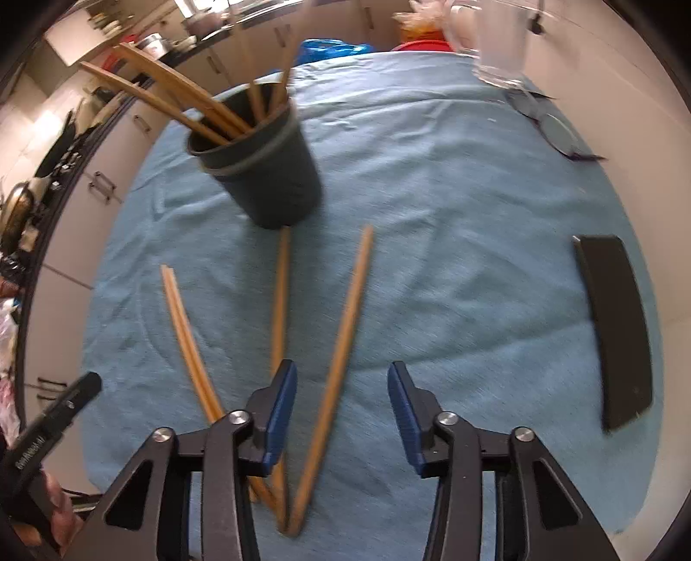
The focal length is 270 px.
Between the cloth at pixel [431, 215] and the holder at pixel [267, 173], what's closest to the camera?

Should be the holder.

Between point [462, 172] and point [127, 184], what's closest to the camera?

Should be point [462, 172].

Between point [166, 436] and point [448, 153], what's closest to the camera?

Should be point [166, 436].

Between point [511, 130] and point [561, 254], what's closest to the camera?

Should be point [561, 254].

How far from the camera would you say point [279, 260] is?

It's about 202 mm away.

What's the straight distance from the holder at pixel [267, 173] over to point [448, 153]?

167 mm or so.

